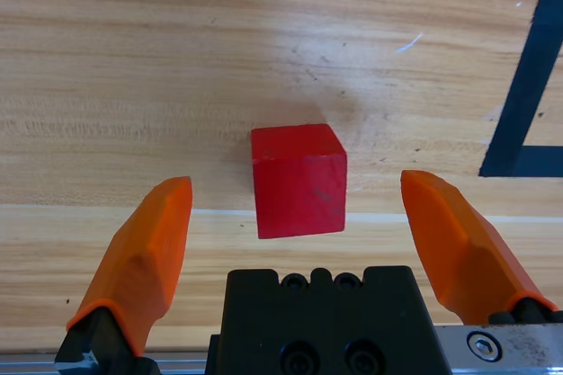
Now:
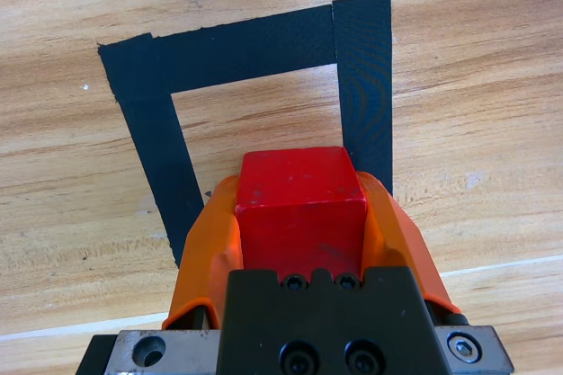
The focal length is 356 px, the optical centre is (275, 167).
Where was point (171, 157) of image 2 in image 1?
[536, 78]
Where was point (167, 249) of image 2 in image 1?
[481, 156]
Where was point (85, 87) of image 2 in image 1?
[518, 4]
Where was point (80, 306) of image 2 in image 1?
[381, 195]
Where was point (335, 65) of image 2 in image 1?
out of view
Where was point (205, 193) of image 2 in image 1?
[538, 114]
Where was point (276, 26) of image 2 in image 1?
out of view
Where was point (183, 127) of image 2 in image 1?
[560, 55]
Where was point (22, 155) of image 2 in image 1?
[435, 46]
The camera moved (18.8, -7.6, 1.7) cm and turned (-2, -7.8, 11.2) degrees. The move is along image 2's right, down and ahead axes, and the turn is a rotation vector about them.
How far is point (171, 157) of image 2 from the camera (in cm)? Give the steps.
Same point in image 1: (536, 78)
Lens distortion: small
Without the rotation = (536, 78) rotated by (2, 7.8, -11.2) degrees = (595, -8)
Disparity in x = 595 - 171 = 424 px
Pixels from centre = 595 - 275 = 320 px
Depth = (focal length * move right - pixels from centre * move ahead) / disparity = (356 * 18.8 - 320 * 1.7) / 424 = (6692.8 - 544) / 424 = 6148.8 / 424 = 14.5 cm
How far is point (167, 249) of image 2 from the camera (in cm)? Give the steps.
Same point in image 1: (481, 156)
Lens distortion: small
Without the rotation = (481, 156) rotated by (2, 7.8, -11.2) degrees = (544, 93)
Disparity in x = 544 - 167 = 377 px
Pixels from centre = 544 - 275 = 269 px
Depth = (focal length * move right - pixels from centre * move ahead) / disparity = (356 * 18.8 - 269 * 1.7) / 377 = (6692.8 - 457.3) / 377 = 6235.5 / 377 = 16.5 cm
